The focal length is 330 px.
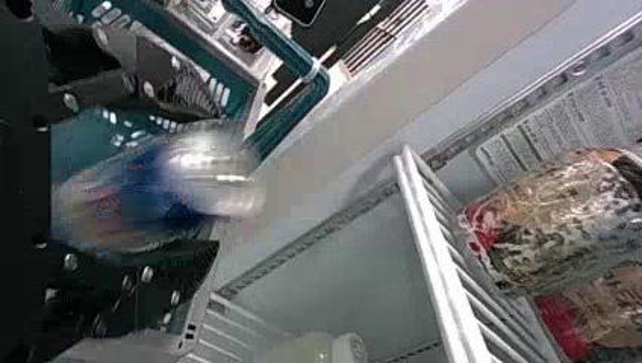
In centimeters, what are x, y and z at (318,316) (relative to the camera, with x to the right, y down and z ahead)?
(-0.9, 17.3, 41.4)

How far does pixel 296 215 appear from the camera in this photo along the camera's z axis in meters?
0.311

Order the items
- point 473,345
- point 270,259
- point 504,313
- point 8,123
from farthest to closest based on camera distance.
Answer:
point 270,259, point 504,313, point 473,345, point 8,123

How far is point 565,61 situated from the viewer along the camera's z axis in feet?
0.759

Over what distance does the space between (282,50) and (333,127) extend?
7.0 cm

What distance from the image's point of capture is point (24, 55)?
0.072m

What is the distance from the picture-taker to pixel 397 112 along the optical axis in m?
0.252

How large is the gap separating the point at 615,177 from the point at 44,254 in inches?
9.53

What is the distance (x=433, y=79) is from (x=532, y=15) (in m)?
0.070

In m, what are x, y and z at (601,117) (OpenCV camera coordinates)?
(0.217, -0.050, 0.256)

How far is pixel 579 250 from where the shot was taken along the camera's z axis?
17.9 cm

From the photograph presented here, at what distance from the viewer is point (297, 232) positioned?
32.4 cm

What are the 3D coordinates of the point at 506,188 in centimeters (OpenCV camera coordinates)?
(11.6, 0.5, 21.0)

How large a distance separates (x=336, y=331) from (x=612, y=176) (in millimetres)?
360

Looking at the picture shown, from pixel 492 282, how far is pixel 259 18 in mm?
224

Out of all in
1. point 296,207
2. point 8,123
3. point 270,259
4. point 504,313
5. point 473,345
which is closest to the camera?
point 8,123

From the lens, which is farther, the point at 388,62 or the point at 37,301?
the point at 388,62

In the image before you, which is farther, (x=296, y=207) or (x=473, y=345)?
(x=296, y=207)

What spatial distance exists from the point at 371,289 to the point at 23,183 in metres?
0.353

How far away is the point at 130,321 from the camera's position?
0.393ft

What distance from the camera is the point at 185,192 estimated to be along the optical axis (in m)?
0.143

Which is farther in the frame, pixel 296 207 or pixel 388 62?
pixel 296 207

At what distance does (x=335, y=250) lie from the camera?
1.115 feet
